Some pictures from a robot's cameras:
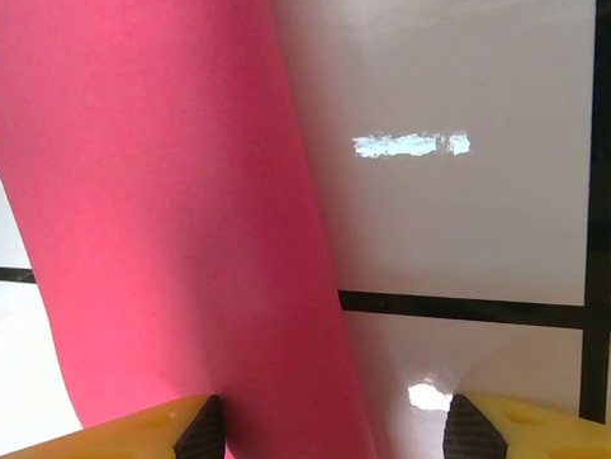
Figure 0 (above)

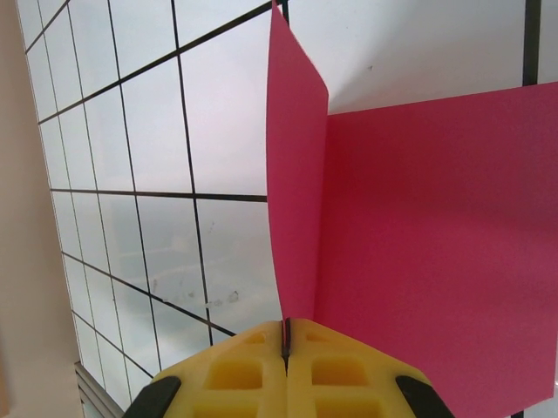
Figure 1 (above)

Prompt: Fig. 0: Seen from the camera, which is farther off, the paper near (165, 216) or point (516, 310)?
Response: paper near (165, 216)

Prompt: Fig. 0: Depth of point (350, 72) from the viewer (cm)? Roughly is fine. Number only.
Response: 8

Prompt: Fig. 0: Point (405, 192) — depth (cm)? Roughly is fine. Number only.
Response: 8

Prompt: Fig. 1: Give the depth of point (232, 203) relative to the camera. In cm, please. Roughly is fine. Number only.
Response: 22

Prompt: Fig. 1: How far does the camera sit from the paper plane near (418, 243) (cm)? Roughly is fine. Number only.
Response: 14

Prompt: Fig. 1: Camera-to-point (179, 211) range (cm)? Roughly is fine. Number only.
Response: 27

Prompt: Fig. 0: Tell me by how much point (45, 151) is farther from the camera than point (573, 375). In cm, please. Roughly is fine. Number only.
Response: 4

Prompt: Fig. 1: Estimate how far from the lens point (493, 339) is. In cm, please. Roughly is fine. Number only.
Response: 13

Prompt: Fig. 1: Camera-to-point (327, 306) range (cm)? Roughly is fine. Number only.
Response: 17

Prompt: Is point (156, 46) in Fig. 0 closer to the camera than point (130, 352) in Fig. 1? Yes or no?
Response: yes

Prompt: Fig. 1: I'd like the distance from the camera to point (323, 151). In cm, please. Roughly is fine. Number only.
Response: 15

